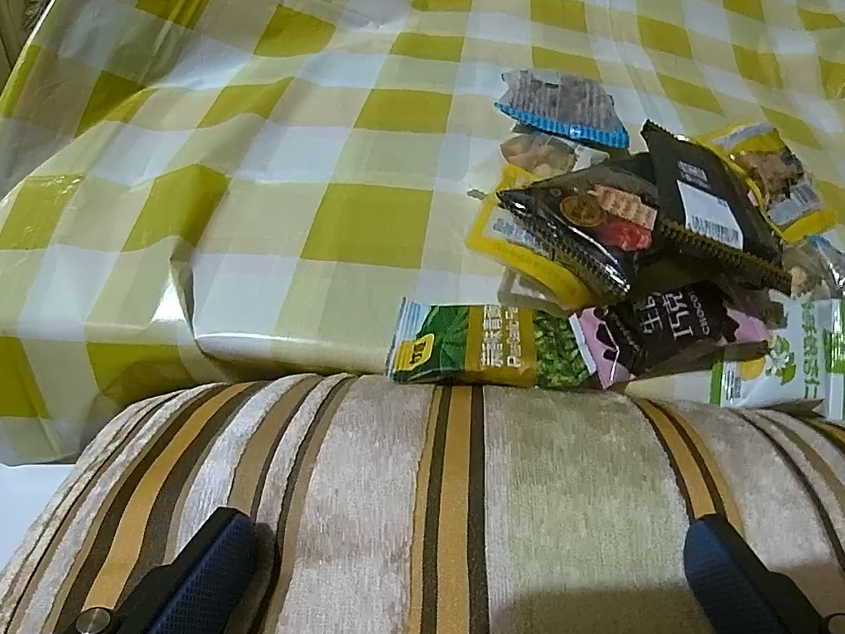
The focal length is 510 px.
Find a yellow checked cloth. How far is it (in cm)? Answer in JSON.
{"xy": [246, 126], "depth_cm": 26.5}
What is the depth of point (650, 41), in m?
0.405
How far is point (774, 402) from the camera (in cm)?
19.4
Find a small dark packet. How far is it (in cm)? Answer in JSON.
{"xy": [596, 215], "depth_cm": 18.8}
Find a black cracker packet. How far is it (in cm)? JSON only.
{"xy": [707, 212], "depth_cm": 18.1}
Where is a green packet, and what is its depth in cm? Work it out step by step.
Pixel: (467, 343)
Edges: (393, 340), (587, 348)
Size in pixels = sqrt((587 - 393)^2 + (348 - 340)^2) = 194 px
True size: about 7.3 cm
Depth = focal length * true size / size in pixels = 510 * 7.3 / 194 = 19.2 cm
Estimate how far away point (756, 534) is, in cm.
11.3
